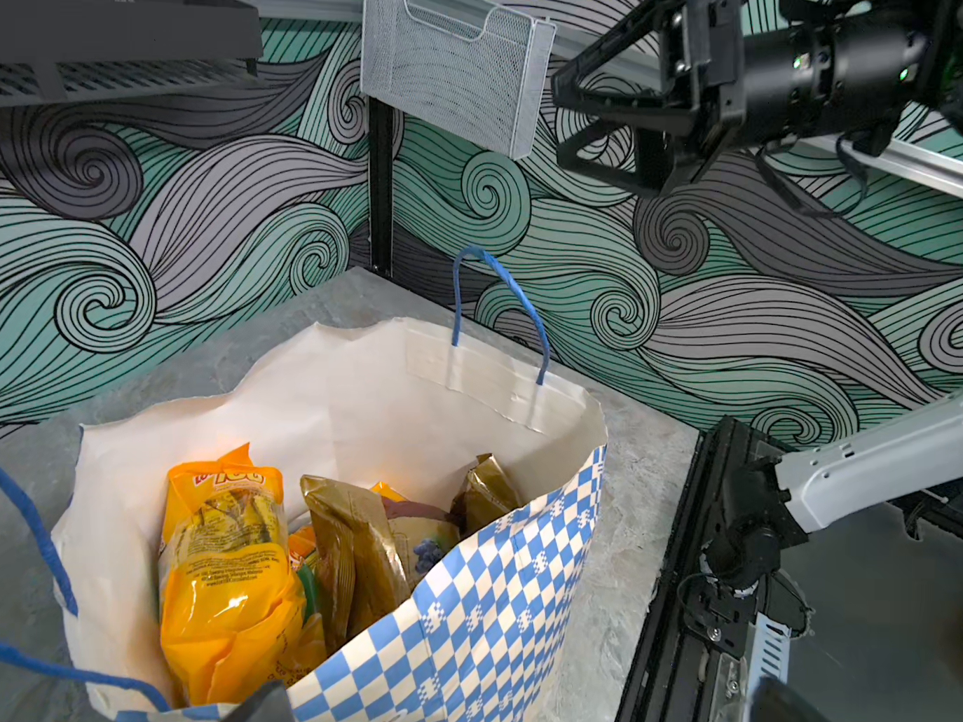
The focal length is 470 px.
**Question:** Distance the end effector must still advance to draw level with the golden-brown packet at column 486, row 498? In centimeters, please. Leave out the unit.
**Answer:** 28.4

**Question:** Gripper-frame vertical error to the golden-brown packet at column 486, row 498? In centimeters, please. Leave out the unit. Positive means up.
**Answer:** -15.0

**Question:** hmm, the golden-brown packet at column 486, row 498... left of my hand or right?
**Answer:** left

